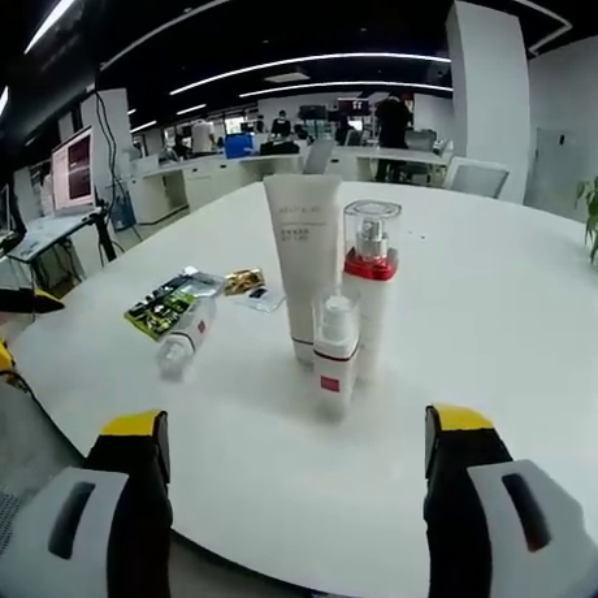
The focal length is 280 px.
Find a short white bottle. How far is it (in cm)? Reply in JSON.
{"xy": [336, 304], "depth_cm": 17.3}
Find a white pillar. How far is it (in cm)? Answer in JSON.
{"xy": [501, 118], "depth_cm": 169.9}
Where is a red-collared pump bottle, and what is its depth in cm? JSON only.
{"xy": [371, 220], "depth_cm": 18.1}
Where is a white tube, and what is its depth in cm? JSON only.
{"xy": [302, 199], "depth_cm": 19.9}
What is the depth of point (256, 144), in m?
2.753
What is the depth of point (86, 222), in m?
0.546
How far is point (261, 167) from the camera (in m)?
2.829
